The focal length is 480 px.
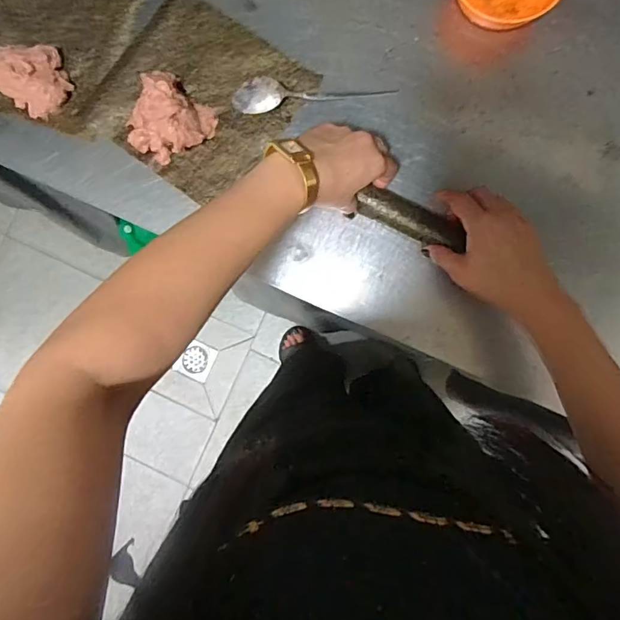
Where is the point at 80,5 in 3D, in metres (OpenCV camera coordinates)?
(-0.264, -0.349, 0.501)

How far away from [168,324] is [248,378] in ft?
3.444

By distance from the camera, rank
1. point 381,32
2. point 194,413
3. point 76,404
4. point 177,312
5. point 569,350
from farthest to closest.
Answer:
point 194,413, point 381,32, point 569,350, point 177,312, point 76,404

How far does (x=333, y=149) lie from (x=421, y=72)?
0.193 meters

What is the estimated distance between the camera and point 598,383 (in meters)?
0.372

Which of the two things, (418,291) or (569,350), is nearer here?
(569,350)

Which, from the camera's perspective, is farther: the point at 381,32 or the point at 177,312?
the point at 381,32

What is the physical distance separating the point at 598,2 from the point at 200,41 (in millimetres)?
417

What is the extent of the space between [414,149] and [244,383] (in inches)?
37.41

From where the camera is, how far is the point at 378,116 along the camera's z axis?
49.0 cm

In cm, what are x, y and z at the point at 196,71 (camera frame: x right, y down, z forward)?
(-12.5, -26.2, 49.4)

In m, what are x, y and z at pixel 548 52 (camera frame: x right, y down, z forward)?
(0.247, -0.268, 0.483)

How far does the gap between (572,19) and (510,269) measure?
298mm

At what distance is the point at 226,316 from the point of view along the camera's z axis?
132.5 cm

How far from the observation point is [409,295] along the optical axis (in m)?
0.492

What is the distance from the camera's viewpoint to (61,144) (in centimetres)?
49.5

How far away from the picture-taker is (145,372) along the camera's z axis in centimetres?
27.7

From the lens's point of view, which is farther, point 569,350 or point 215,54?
point 215,54

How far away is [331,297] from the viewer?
49.8cm

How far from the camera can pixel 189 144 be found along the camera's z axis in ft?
1.558

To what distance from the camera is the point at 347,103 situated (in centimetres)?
49.3

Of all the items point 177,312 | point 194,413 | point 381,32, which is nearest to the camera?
point 177,312

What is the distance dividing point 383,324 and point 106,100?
0.384m
